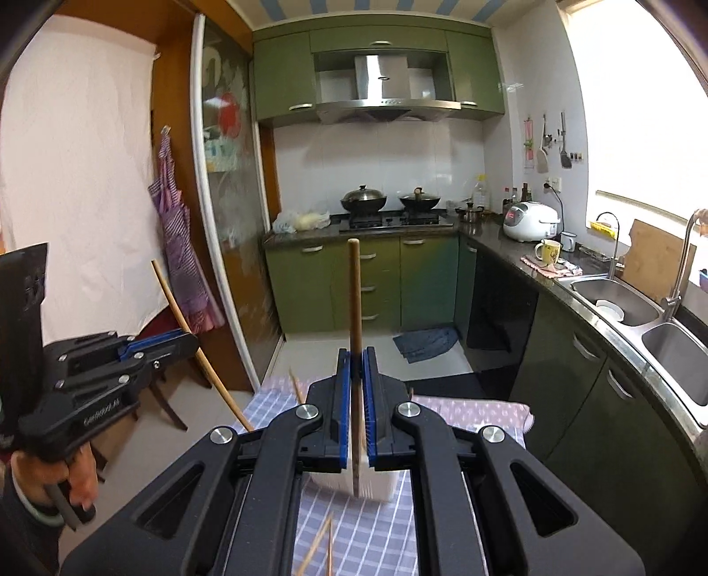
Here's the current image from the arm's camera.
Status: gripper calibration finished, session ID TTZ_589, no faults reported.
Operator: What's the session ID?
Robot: TTZ_589
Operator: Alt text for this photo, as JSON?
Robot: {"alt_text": "A black gripper over a checked tablecloth in a kitchen with green cabinets"}
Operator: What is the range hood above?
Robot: The range hood is above the stove with two dark pans on it.
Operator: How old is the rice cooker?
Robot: Can't tell from the photo.
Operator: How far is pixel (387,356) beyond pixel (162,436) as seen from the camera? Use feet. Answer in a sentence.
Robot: From the camera, pixel (387,356) is more distant than pixel (162,436) by 2.1 feet.
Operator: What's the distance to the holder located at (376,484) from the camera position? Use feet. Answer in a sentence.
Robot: The depth of the holder located at (376,484) is 1.0 feet.
